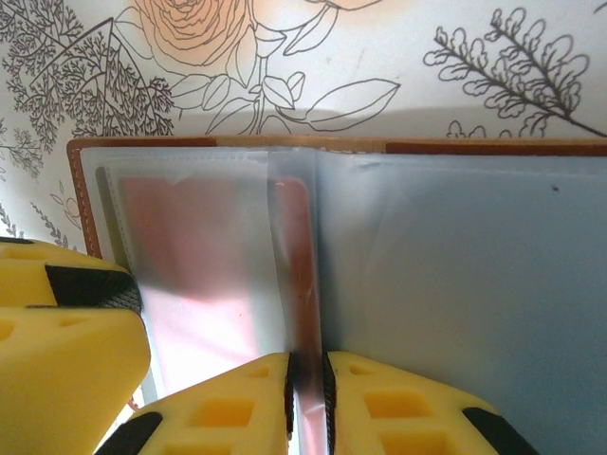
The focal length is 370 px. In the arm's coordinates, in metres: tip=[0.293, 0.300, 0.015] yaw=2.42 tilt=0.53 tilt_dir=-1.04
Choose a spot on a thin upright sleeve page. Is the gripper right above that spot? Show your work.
Thin upright sleeve page: pixel (296, 274)
Going straight down, the gripper lands at: (311, 368)
Gap right in the picture ≈ -0.003 m
Gap up in the picture ≈ 0.026 m
Picture right, in the arm's axes = (cos(yaw), sin(yaw)) = (cos(2.42), sin(2.42)) = (-0.751, 0.661)
Picture up, in the arm's axes = (-sin(yaw), cos(yaw)) = (-0.661, -0.751)
Move = gap right × picture right + gap up × picture up = -0.003 × (-0.751, 0.661) + 0.026 × (-0.661, -0.751) = (-0.015, -0.022) m
Target = tip + move = (0.293, 0.300) + (-0.015, -0.022) = (0.278, 0.278) m
Length of the move = √((-0.015)² + (-0.022)²) = 0.027 m
Lined up (within 0.02 m)? 0.027 ≥ 0.02, so no
